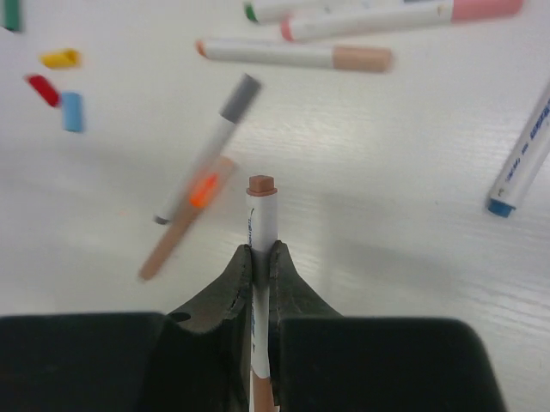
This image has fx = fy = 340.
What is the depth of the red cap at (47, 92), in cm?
28.3
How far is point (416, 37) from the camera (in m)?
0.183
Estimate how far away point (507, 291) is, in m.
0.180
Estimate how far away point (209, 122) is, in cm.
23.4
